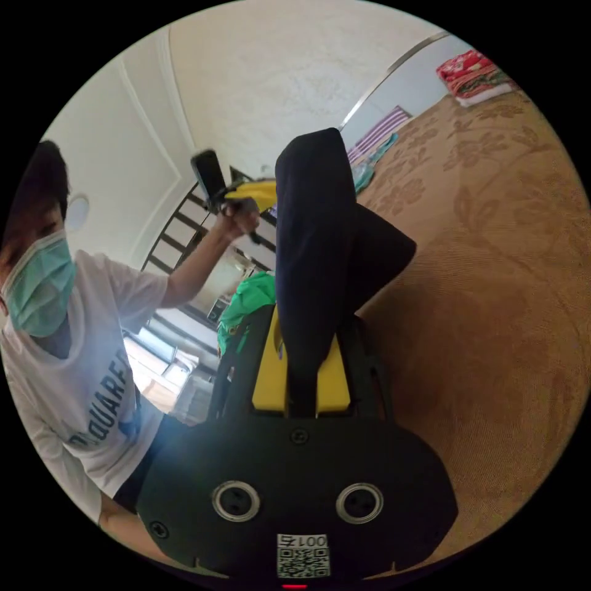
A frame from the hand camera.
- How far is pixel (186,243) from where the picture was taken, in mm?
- 3499 mm
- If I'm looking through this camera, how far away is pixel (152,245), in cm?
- 315.6 cm
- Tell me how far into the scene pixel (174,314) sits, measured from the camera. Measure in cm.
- 360.4 cm
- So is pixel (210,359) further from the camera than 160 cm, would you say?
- Yes
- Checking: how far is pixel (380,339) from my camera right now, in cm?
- 29.1 cm
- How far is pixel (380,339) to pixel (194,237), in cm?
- 453.5 cm
